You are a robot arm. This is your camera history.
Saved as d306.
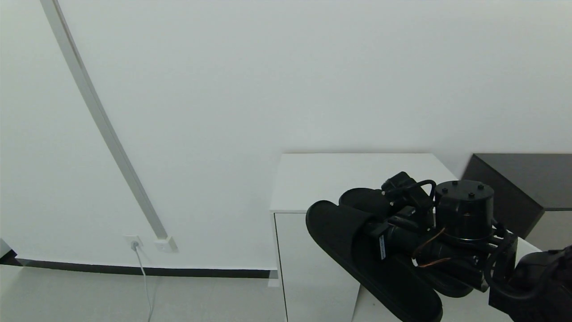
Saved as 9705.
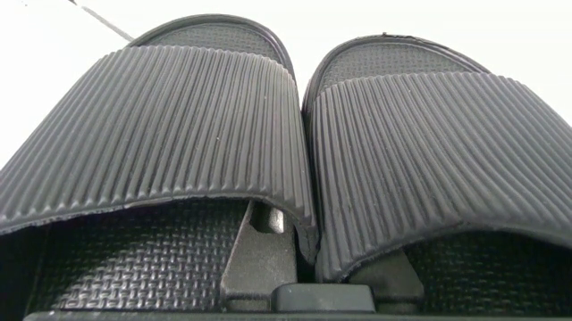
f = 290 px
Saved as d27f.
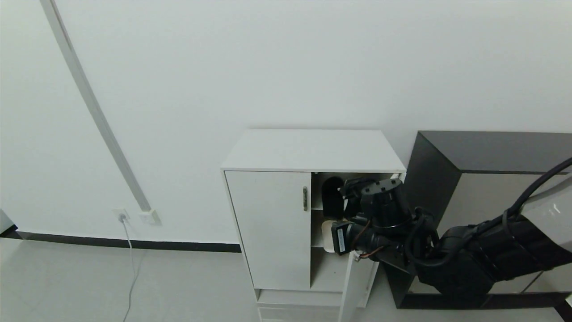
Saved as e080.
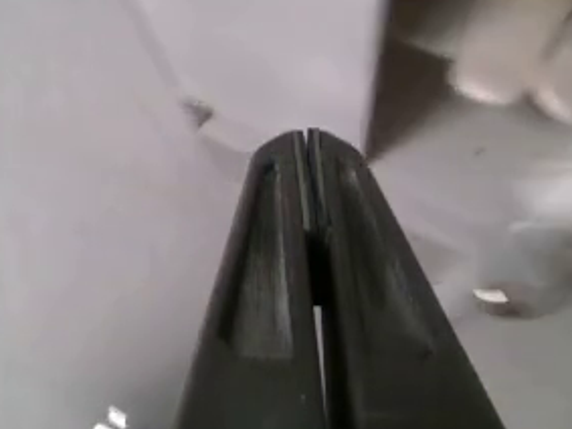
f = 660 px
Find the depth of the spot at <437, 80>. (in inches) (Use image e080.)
Around 31.4 inches.

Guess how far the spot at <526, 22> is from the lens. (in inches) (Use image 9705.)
Roughly 12.5 inches.

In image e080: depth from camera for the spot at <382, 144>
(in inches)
Looks like 31.2 inches.

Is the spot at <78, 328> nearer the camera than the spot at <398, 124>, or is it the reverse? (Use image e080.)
The spot at <398, 124> is in front.

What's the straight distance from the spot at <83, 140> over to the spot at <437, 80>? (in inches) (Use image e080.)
approx 21.1 inches

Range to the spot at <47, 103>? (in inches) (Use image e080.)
Somewhere near 40.3 inches.

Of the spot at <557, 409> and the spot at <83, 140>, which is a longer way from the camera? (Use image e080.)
It's the spot at <83, 140>.

